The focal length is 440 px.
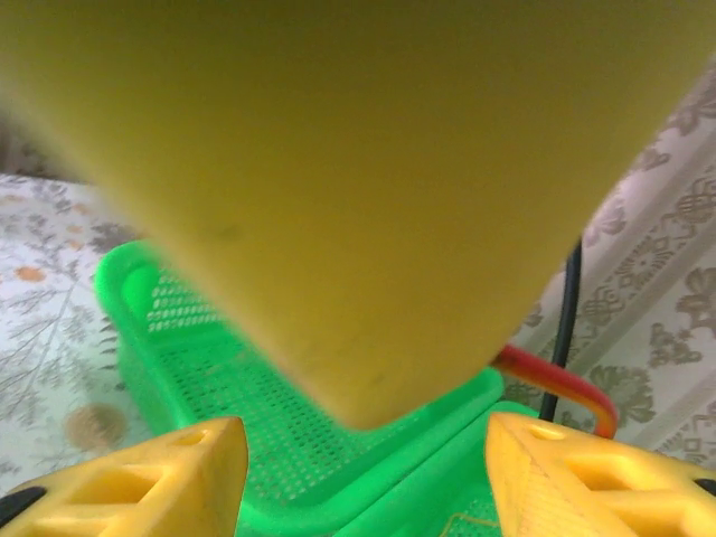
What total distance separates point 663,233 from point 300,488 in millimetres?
419

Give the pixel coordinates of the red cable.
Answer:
(559, 388)

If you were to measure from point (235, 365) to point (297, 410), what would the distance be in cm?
7.5

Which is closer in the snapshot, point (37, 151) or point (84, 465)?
point (84, 465)

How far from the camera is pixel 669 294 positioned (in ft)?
1.403

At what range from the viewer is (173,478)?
0.220 feet

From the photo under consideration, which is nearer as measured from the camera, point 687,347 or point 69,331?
point 69,331

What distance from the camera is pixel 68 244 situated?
45.3cm

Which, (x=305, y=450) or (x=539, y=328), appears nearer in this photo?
(x=305, y=450)

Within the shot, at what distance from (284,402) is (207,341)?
0.098 meters

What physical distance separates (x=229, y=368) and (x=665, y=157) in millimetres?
478

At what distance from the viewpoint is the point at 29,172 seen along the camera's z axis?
22.77 inches

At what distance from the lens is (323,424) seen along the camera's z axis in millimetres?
423

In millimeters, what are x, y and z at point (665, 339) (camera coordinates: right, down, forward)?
(302, 71, 429)

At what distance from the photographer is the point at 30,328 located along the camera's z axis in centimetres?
35.3

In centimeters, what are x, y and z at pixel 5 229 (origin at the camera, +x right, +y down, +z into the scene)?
(-35.0, -3.8, 42.4)

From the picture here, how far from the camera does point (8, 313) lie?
0.353m

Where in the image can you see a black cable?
[571, 318]

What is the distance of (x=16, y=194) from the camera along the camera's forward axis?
47.5 centimetres
